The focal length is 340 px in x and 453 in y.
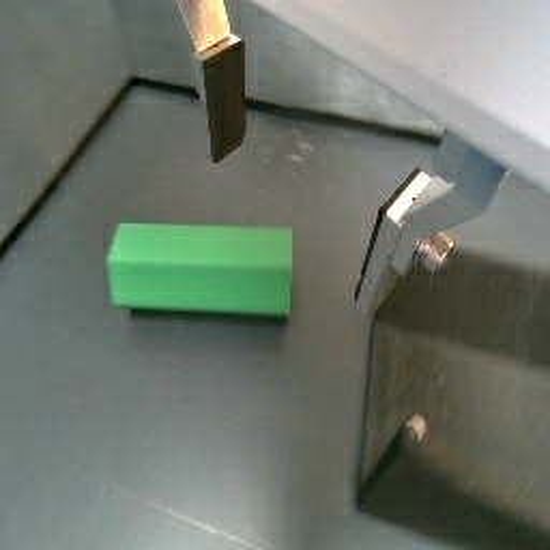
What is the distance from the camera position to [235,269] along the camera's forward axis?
0.589 ft

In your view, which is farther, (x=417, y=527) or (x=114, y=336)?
(x=114, y=336)

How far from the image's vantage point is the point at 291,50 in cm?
29.2

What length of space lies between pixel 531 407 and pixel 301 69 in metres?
0.24

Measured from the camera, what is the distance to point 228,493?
161 millimetres

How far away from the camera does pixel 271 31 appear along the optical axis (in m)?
0.29

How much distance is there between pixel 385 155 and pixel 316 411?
0.582 ft

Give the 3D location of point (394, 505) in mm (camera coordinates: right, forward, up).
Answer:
(51, 136, -70)

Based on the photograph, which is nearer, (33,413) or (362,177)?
(33,413)

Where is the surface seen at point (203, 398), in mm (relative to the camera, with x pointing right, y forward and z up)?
(-36, 183, -49)

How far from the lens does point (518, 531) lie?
0.367ft

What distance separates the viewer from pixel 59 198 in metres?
0.26

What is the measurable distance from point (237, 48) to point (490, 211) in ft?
0.71

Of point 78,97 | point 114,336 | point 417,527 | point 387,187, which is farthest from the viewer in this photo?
point 78,97

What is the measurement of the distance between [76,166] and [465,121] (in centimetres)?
29.3

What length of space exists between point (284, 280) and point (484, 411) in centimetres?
11.4

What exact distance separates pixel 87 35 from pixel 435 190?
323 mm

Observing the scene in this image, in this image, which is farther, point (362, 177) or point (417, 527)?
point (362, 177)

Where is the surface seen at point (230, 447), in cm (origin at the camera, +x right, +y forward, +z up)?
(-1.9, 17.1, -6.5)

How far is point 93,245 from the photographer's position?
0.771 ft

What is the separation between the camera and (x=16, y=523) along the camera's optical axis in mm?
156

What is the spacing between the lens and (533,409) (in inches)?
6.70

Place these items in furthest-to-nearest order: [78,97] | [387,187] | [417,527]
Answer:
[78,97]
[387,187]
[417,527]
